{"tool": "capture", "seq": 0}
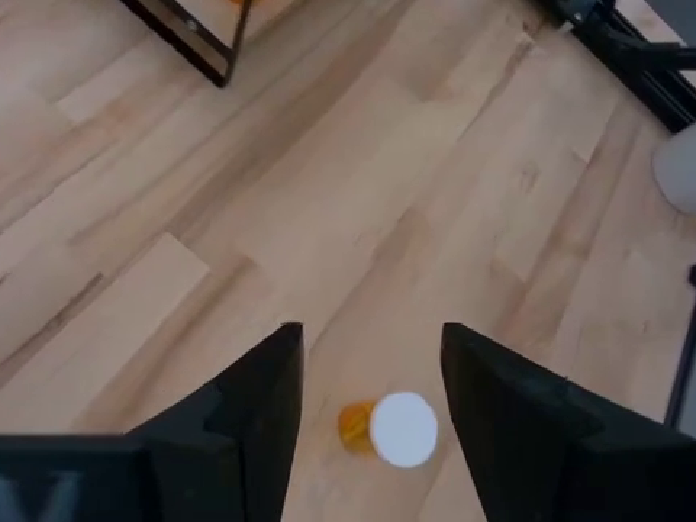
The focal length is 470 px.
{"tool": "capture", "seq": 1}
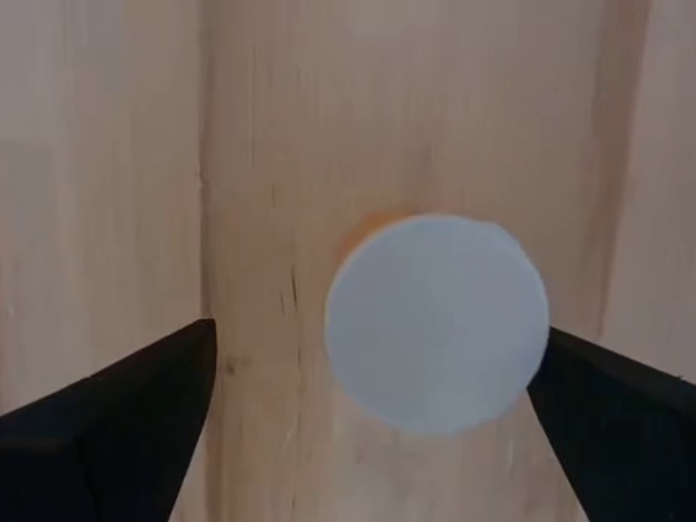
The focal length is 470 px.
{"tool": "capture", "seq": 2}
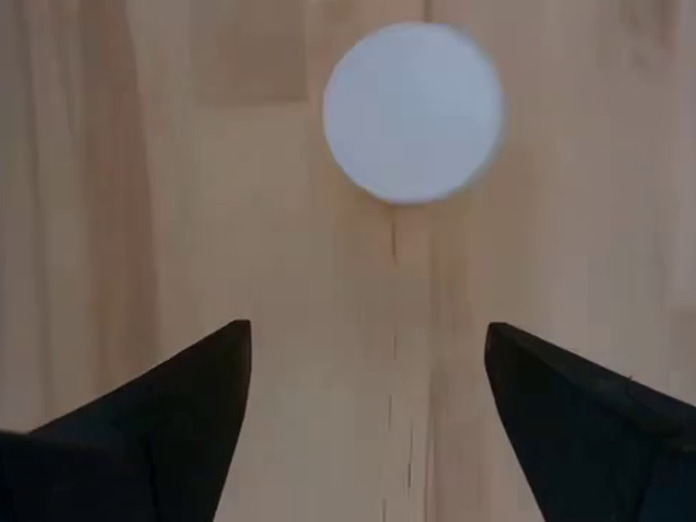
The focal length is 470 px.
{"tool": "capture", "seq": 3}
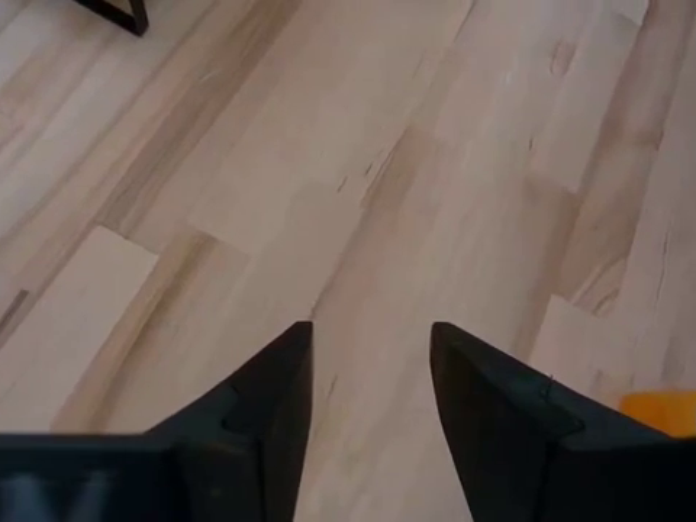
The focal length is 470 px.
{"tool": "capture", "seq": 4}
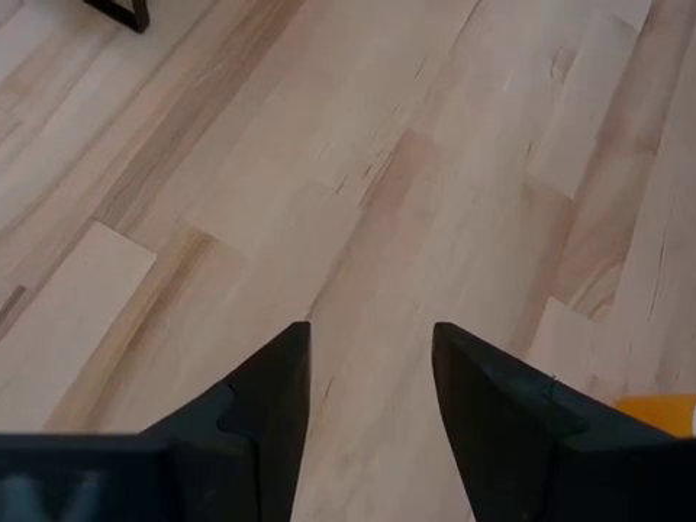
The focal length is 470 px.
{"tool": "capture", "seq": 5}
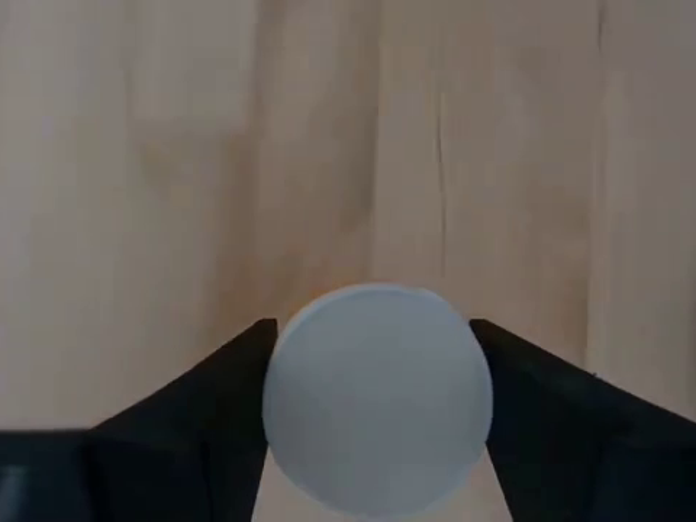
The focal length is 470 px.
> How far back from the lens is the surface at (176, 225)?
The surface at (176, 225) sits about 177 millimetres away.
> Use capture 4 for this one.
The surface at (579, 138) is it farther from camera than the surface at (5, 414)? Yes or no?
Yes
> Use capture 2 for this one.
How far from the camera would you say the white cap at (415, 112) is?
Estimated at 114 millimetres.
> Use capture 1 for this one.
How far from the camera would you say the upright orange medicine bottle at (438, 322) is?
It's roughly 95 millimetres from the lens.
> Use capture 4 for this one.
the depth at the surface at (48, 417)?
Approximately 237 millimetres.
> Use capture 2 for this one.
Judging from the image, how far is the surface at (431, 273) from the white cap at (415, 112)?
I get 81 millimetres.
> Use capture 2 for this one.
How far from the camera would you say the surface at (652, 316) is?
It's about 180 millimetres away.
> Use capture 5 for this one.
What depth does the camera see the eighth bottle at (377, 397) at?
I'd say 90 millimetres.
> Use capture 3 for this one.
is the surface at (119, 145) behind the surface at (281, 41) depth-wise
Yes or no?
No
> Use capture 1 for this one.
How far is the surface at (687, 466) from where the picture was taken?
The camera is 66 millimetres from the surface at (687, 466).
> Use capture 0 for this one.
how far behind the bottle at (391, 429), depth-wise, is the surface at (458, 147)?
181 millimetres, approximately.
